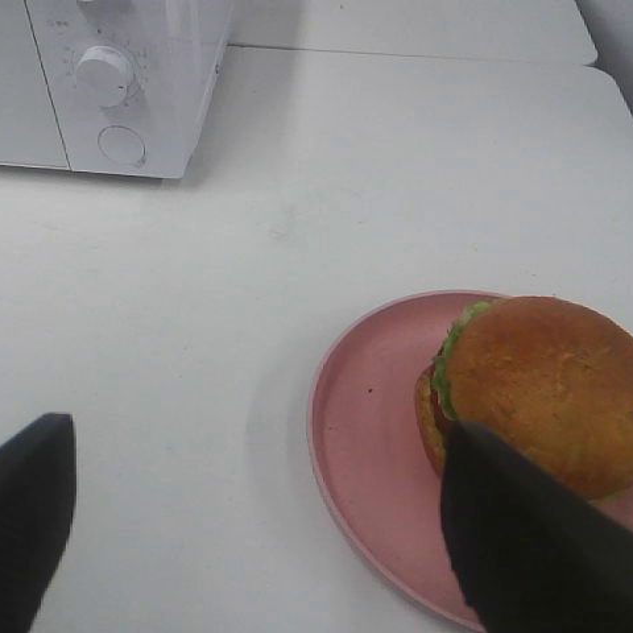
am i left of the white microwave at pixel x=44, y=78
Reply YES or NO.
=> NO
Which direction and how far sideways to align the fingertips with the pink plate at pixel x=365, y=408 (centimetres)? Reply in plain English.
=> The left-right offset of the pink plate at pixel x=365, y=408 with respect to the end effector is 6.4 centimetres right.
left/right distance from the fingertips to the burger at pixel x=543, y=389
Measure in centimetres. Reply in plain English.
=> The arm's lateral step to align the jaws with the burger at pixel x=543, y=389 is 12.2 centimetres right.
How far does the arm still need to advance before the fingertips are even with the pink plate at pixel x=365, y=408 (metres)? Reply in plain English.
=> The along-axis distance from the fingertips to the pink plate at pixel x=365, y=408 works out to 0.240 metres.
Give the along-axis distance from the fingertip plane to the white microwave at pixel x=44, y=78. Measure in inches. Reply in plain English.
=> The axial distance from the jaws to the white microwave at pixel x=44, y=78 is 15.5 inches.
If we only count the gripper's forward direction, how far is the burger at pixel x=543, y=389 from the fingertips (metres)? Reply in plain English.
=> Only counting the approach direction, the burger at pixel x=543, y=389 is forward of the fingertip plane by 0.149 metres.
